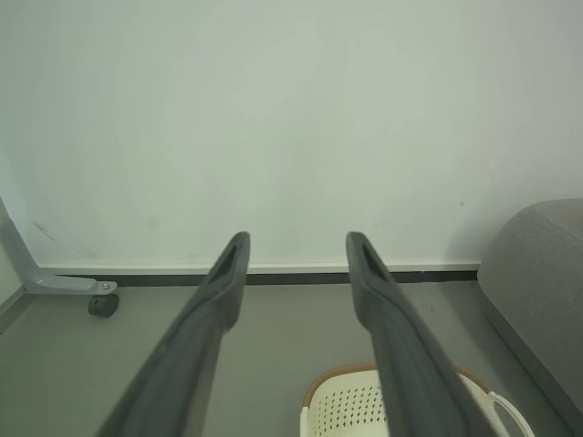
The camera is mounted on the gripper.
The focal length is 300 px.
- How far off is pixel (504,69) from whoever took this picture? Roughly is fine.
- 23 inches
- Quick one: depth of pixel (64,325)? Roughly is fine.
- 25 inches
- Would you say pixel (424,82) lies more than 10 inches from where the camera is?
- Yep
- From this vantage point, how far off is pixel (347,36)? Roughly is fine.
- 21 inches
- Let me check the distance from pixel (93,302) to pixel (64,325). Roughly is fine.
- 3 inches
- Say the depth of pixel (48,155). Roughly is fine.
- 24 inches
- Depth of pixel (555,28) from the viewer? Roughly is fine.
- 22 inches
